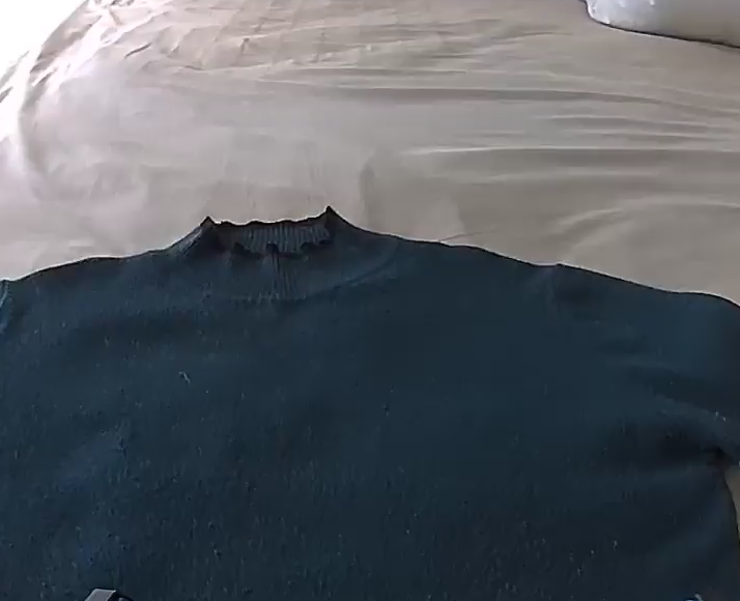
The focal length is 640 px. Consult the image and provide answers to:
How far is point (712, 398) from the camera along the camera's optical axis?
29.5 centimetres

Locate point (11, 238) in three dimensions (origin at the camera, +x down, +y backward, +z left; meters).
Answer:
(-0.061, -0.465, 0.291)

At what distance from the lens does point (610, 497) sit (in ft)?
0.84

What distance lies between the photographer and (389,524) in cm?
24.4

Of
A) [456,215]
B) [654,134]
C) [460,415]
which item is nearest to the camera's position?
[460,415]

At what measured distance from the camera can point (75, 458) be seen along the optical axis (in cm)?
26.6

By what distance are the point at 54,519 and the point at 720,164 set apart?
634 mm

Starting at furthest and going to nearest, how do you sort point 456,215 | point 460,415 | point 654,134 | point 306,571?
point 654,134 > point 456,215 > point 460,415 > point 306,571

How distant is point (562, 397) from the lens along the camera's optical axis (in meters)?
0.31

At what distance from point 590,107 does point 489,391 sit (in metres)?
0.49

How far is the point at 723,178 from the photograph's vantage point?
0.54 metres

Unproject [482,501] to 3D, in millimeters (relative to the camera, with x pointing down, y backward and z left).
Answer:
(84, -258, -47)

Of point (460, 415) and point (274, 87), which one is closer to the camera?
point (460, 415)

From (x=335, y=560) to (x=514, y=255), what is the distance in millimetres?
263

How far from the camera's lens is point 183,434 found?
10.92 inches

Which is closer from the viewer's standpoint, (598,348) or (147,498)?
(147,498)

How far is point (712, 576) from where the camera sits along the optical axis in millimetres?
219

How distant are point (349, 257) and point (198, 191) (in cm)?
17.2

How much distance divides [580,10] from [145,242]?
43.33 inches

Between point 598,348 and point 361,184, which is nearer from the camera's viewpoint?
point 598,348

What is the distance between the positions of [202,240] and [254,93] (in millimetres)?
356

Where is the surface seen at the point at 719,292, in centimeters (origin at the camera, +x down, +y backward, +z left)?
(-1.3, -39.9, -24.1)

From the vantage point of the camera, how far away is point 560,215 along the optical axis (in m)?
0.47
